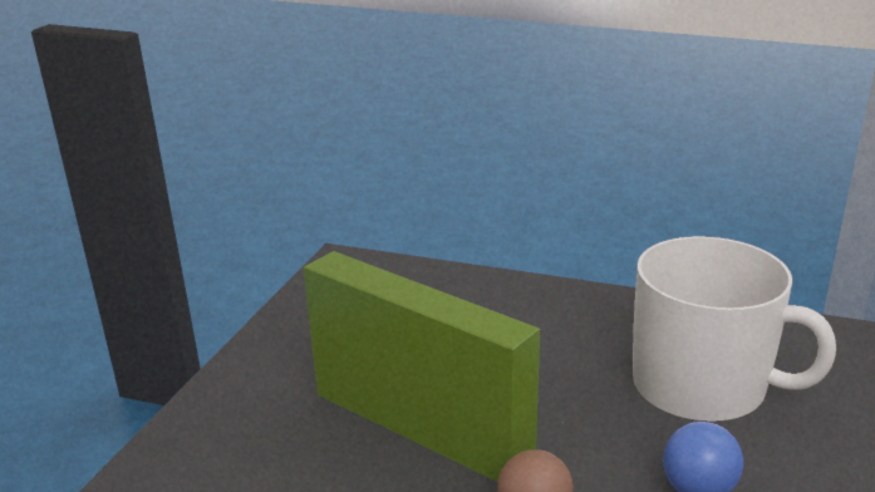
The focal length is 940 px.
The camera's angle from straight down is 63°.
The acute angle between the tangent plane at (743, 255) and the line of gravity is 0°.
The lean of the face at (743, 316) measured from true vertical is 0°.
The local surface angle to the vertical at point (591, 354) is 90°.
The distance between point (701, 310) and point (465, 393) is 14.4 centimetres.
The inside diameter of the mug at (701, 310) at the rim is 8.9 centimetres.
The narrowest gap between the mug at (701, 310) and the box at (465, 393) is 9.2 centimetres.
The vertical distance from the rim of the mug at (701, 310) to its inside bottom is 7.8 centimetres.
